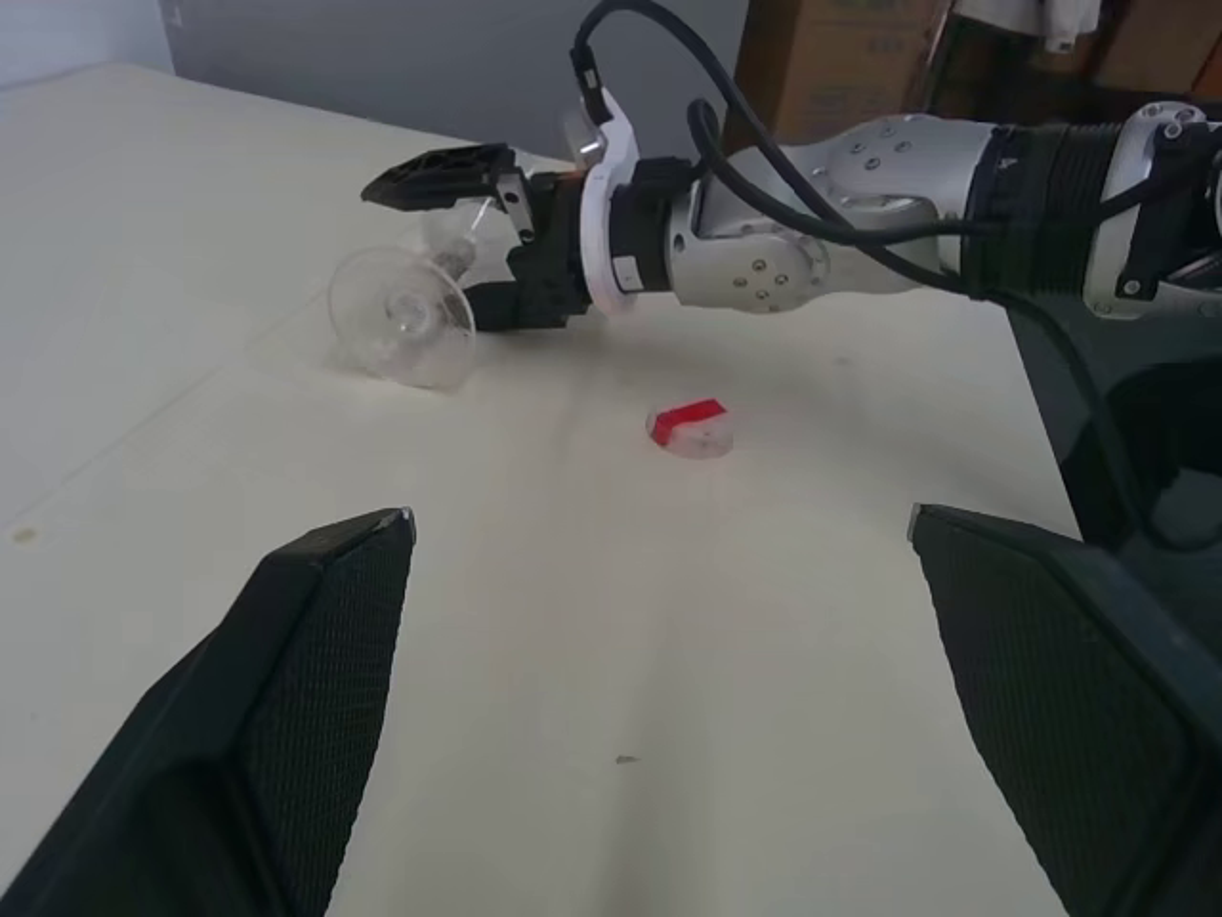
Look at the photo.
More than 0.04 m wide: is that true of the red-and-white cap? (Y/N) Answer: N
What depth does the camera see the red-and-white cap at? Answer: around 0.325 m
